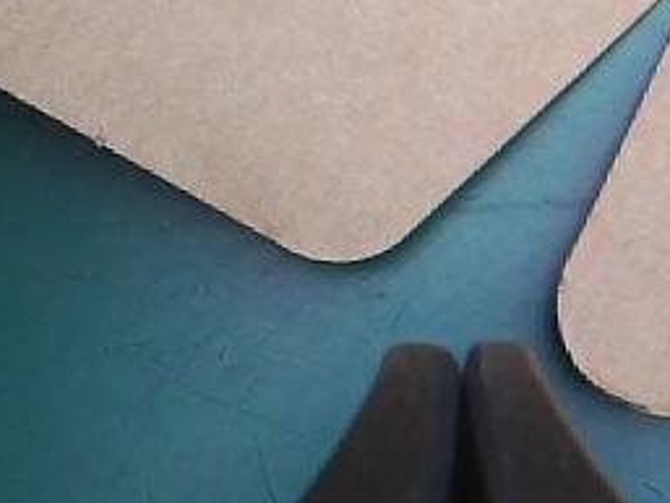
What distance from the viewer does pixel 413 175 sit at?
0.870 feet

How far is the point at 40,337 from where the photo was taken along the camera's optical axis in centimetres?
28.1

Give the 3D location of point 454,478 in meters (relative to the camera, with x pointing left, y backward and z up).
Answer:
(-0.009, -0.100, -0.017)

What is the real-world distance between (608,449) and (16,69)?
0.15m

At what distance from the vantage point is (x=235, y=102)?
0.27 metres

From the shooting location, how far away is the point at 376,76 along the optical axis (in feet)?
0.87

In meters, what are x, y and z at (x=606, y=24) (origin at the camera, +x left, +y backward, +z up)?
(-0.056, -0.261, 0.047)

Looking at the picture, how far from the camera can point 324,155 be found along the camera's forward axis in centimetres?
26.5

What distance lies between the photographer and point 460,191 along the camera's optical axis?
0.27 metres

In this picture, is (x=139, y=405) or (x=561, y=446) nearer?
(x=561, y=446)

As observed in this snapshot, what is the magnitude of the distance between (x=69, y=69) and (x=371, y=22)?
6.4 centimetres

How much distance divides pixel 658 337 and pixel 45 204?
13.2 cm

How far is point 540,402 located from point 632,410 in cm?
16.8

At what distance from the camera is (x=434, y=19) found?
26.3 centimetres

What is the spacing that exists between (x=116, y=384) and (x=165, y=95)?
2.42 inches

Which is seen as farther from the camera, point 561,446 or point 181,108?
point 181,108

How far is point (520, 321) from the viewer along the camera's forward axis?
27.2 centimetres

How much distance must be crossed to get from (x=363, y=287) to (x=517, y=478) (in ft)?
0.59

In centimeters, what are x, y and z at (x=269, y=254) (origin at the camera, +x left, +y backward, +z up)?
(1.4, -27.7, 0.0)

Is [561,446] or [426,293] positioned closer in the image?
[561,446]

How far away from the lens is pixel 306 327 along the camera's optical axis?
0.28m
